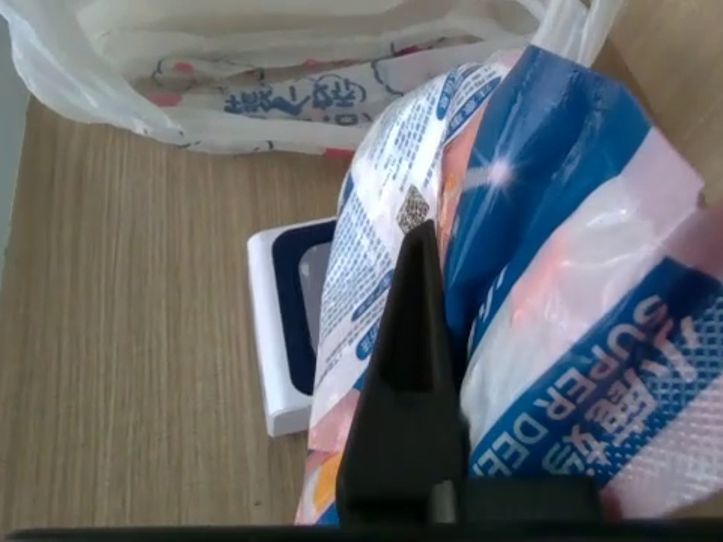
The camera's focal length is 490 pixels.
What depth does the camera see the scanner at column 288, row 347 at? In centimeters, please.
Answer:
~22.2 cm
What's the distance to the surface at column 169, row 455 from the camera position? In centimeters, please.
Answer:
~25.1 cm
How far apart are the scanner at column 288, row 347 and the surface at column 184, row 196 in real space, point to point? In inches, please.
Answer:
~5.9 in
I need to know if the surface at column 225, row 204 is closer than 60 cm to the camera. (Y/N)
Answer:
Y
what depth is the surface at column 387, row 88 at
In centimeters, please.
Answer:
~37.3 cm
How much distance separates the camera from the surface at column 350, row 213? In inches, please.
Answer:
~5.5 in
